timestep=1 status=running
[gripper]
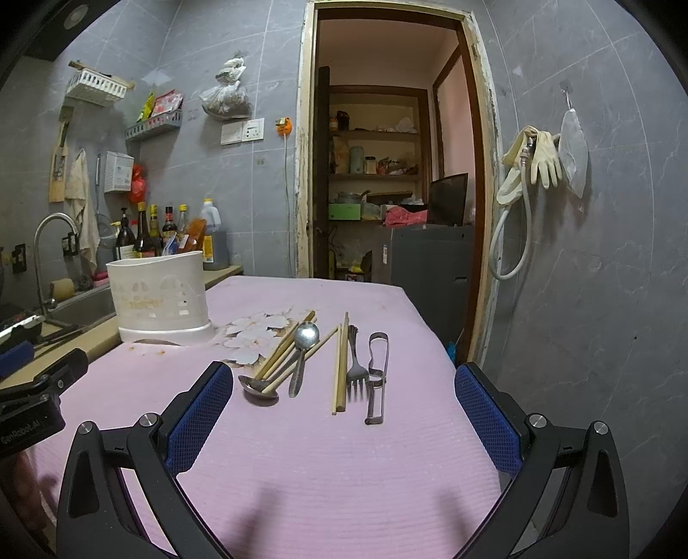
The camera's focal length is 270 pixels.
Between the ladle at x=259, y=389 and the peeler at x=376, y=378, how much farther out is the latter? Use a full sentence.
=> Subtracting the depth of the ladle at x=259, y=389 from that of the peeler at x=376, y=378 gives 3.6 centimetres.
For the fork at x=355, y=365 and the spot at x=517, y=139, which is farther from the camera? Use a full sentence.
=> Looking at the fork at x=355, y=365 and the spot at x=517, y=139, the one further back is the spot at x=517, y=139.
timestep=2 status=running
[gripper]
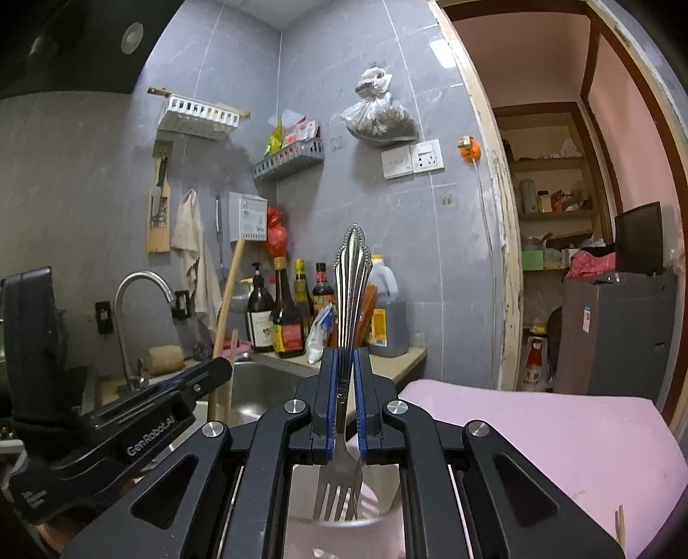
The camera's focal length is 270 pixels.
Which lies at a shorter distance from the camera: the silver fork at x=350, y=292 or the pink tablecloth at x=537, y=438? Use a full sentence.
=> Comparing how far the silver fork at x=350, y=292 and the pink tablecloth at x=537, y=438 are from the camera, the nearer is the silver fork.
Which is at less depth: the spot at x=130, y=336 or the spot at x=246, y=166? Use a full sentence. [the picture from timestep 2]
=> Between the spot at x=130, y=336 and the spot at x=246, y=166, the one that comes first in depth is the spot at x=130, y=336.
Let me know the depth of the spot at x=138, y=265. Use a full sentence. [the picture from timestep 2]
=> The distance from the camera to the spot at x=138, y=265 is 55.3 centimetres.
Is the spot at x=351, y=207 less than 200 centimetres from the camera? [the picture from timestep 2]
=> yes
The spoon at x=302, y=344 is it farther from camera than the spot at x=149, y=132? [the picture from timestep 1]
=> no
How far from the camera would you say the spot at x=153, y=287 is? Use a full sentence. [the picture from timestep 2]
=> Along the camera's viewing axis, the spot at x=153, y=287 is 59.4 centimetres out.
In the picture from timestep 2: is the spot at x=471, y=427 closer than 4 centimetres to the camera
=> no
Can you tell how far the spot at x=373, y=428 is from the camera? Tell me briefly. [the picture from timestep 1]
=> The camera depth at the spot at x=373, y=428 is 20.1 centimetres.
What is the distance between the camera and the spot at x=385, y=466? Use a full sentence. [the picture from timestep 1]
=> In camera coordinates, the spot at x=385, y=466 has a depth of 15.9 centimetres.
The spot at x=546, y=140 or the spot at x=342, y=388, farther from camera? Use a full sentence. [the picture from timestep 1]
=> Of the spot at x=546, y=140 and the spot at x=342, y=388, the camera is farther from the spot at x=546, y=140.
